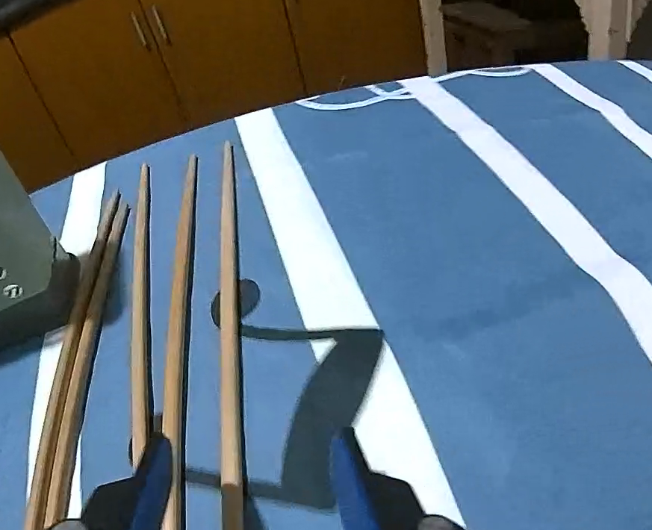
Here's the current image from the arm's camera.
Between the point at (115,435) and the point at (258,512), the more distant from the lens is the point at (115,435).
The estimated depth of the point at (163,116) from the camera is 1.306 metres.
Of the point at (587,508) and the point at (448,207), the one farther from the camera is the point at (448,207).
The point at (390,101) is at a depth of 0.326 metres.
From the look of it, the point at (351,45) is 1.322 metres from the camera.
